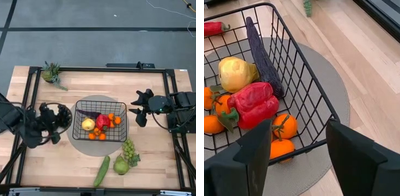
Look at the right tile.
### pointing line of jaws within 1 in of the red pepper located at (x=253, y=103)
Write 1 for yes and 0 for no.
0

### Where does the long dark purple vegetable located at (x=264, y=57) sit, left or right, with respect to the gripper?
left

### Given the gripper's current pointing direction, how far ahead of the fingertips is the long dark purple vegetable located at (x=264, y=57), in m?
0.254

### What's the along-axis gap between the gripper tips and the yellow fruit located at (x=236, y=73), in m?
0.220

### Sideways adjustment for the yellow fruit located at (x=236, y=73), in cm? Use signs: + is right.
-9.7

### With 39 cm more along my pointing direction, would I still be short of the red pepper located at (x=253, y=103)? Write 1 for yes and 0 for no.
0

